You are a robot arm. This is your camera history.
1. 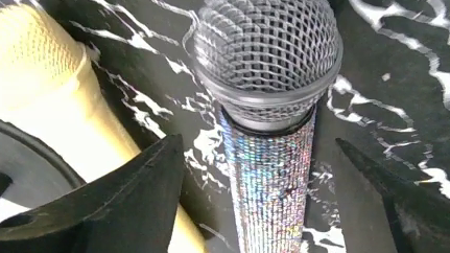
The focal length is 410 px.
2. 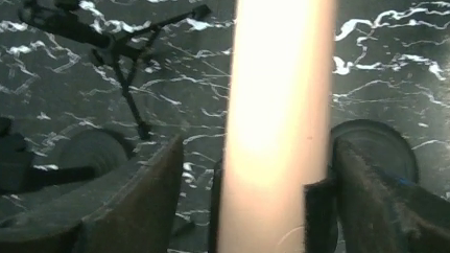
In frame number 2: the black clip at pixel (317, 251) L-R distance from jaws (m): right by 0.02
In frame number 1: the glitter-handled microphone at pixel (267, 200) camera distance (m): 0.19
